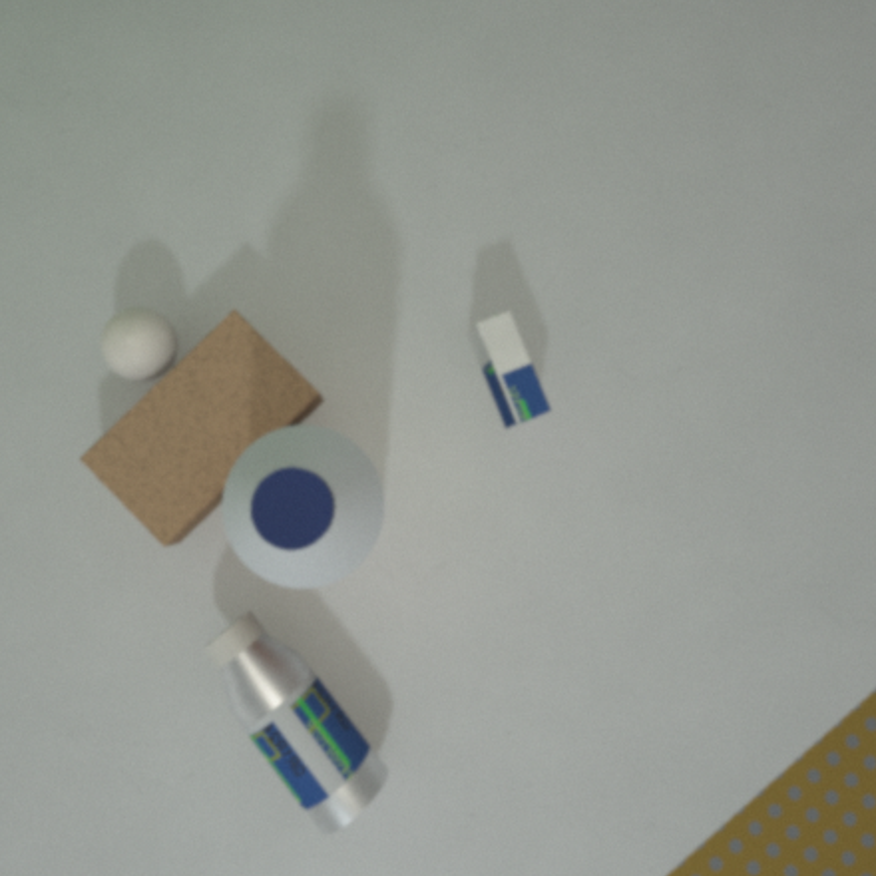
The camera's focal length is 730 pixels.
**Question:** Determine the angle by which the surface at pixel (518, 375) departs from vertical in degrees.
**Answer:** 90

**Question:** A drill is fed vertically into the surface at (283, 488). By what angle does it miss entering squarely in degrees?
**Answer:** 0

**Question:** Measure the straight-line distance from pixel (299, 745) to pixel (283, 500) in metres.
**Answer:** 0.152

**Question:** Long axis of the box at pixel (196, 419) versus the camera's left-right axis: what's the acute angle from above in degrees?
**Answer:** 46

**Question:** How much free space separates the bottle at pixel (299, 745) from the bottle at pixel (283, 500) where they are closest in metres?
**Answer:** 0.031

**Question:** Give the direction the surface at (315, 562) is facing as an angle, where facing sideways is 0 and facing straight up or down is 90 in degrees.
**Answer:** 38

